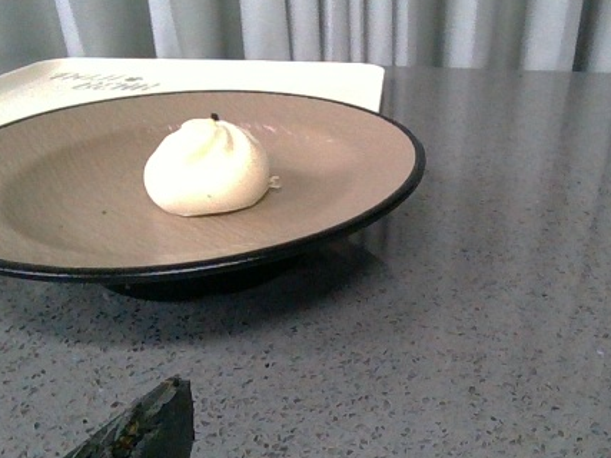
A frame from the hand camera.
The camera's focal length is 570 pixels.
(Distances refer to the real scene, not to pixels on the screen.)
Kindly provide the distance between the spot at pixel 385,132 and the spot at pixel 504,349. Roughly 14.2cm
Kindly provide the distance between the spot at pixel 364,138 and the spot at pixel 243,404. Roughly 17.2cm
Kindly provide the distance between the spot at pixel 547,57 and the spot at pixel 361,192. Roughly 52.3cm
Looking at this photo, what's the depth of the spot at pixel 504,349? Roughly 21.2cm
